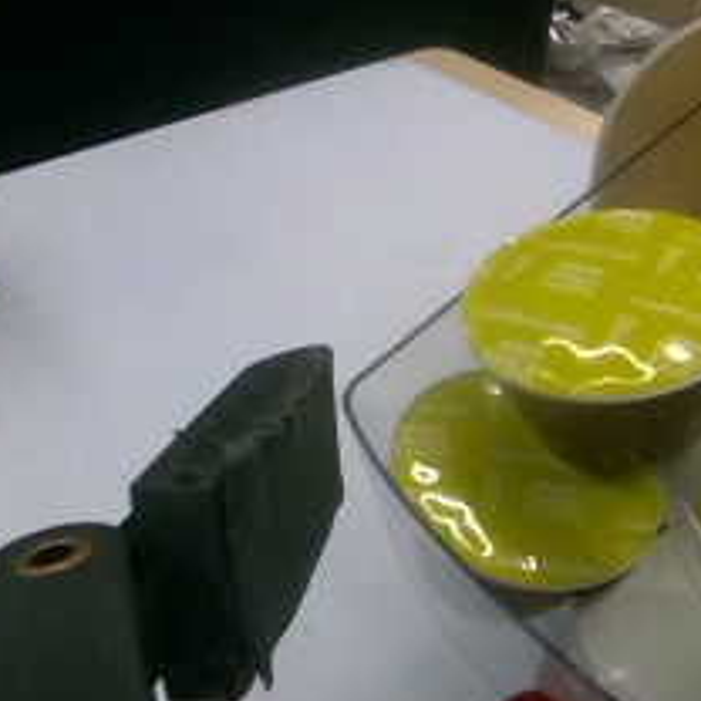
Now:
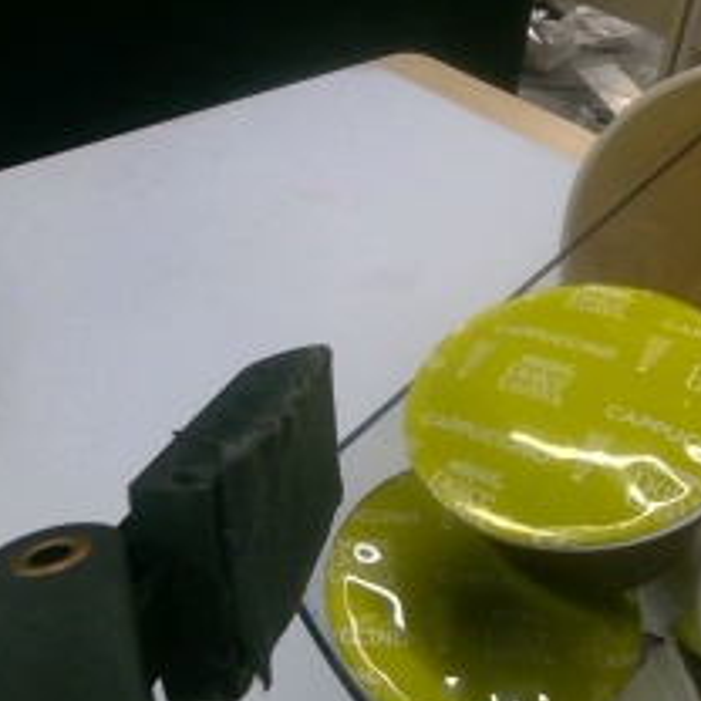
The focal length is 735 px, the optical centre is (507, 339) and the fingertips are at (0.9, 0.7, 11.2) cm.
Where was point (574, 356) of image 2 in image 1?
[603, 261]
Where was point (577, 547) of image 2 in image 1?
[608, 399]
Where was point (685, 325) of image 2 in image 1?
[699, 237]
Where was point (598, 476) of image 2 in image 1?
[624, 348]
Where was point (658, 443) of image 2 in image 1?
[676, 322]
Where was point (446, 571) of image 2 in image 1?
[493, 450]
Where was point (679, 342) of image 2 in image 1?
[693, 249]
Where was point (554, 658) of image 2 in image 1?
[586, 520]
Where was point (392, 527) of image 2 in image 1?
[447, 417]
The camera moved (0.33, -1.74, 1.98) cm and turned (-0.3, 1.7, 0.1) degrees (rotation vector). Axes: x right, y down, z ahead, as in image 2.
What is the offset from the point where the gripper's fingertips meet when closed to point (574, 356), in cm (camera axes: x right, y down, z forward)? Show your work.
Same point in image 1: (603, 261)
Lens distortion: small
Without the rotation = (603, 261) rotated by (0.3, -1.7, -0.1) degrees = (581, 257)
Parallax in y = 257 - 356 = -99 px
Pixels from centre = 257 - 339 = -82 px
Depth = (focal length × move down - pixels from centre × move ahead) / parallax = (735 × (-1.74) - (-82) × 1.98) / (-99) = (-1278.9 - (-162.36)) / (-99) = -1116.54 / (-99) = 11.3 cm
Right of the camera = (x - centre x) × depth / focal length = (574 - 507) × 11.3 / 735 = 1.0 cm
Down from the camera = (y - centre y) × depth / focal length = (356 - 339) × 11.3 / 735 = 0.3 cm
Offset = (right, down, depth) - fingertips = (1.0, 0.3, 11.3) - (0.9, 0.7, 11.2) = (0.1, -0.4, 0.1) cm
Is that point where the fingertips would close? yes
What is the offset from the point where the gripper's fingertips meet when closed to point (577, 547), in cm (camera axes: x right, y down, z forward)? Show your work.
Same point in image 1: (608, 399)
Lens distortion: small
Without the rotation = (608, 399) rotated by (0.3, -1.7, -0.1) degrees = (586, 395)
Parallax in y = 395 - 547 = -152 px
Pixels from centre = 395 - 339 = 56 px
Depth = (focal length × move down - pixels from centre × move ahead) / parallax = (735 × (-1.74) - 56 × 1.98) / (-152) = (-1278.9 - 110.88) / (-152) = -1389.78 / (-152) = 9.1 cm
Right of the camera = (x - centre x) × depth / focal length = (577 - 507) × 9.1 / 735 = 0.9 cm
Down from the camera = (y - centre y) × depth / focal length = (547 - 339) × 9.1 / 735 = 2.6 cm
Offset = (right, down, depth) - fingertips = (0.9, 2.6, 9.1) - (0.9, 0.7, 11.2) = (0.0, 1.9, -2.1) cm
Is that point where the fingertips would close? maybe
